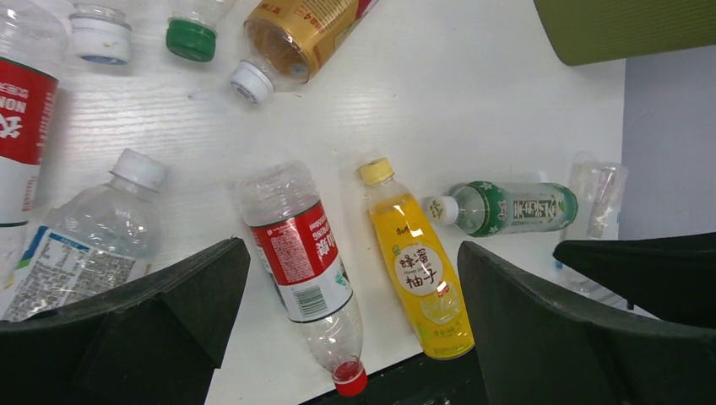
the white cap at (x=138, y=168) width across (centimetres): 1.9
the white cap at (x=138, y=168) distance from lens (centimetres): 23.7
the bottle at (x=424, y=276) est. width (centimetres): 5.9
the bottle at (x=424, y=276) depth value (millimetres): 356
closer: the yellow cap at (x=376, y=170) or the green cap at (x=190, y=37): green cap
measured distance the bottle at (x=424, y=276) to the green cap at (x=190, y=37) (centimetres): 27.7
